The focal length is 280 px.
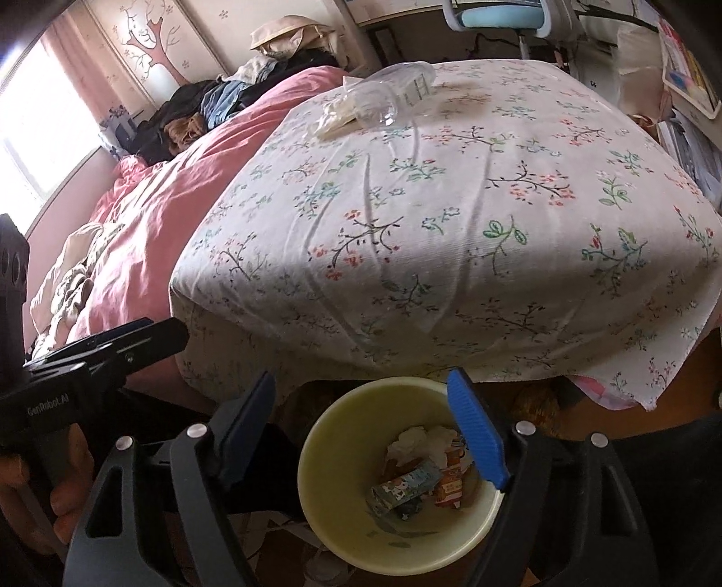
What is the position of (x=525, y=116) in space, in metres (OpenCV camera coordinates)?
(0.152, -0.173, 0.180)

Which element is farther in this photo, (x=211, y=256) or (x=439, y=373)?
(x=439, y=373)

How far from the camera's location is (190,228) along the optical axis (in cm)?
31.8

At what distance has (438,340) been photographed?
206 mm

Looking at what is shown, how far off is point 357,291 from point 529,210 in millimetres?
112

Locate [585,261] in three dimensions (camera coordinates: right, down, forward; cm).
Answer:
(11.3, -2.1, 10.5)

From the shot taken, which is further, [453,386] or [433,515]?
[433,515]

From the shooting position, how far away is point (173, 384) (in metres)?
0.29

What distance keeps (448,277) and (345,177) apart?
4.95 inches

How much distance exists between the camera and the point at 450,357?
9.28 inches

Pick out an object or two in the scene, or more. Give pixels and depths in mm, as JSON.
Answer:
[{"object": "bottle", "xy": [388, 97], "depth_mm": 218}]

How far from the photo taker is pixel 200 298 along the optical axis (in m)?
0.24

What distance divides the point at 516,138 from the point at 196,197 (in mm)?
405

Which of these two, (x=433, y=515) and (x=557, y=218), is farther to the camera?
(x=433, y=515)

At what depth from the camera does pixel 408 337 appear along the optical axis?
0.21 metres

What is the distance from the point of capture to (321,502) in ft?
0.84

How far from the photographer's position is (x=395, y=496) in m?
0.32

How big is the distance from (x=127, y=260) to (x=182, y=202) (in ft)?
0.41
